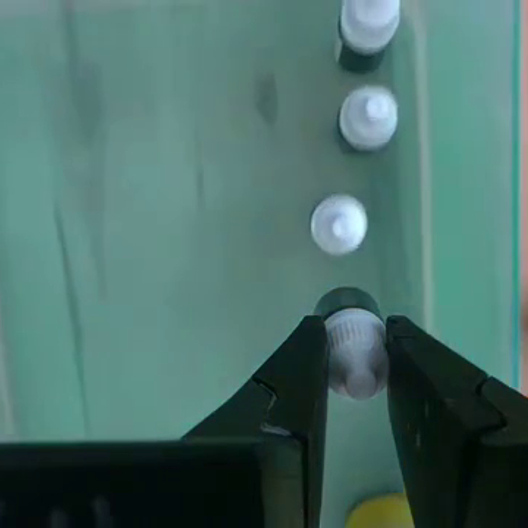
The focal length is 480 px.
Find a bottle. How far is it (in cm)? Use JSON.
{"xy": [368, 24], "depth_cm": 13.9}
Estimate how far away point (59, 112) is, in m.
0.177
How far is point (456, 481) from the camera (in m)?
0.067
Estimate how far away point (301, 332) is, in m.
0.095
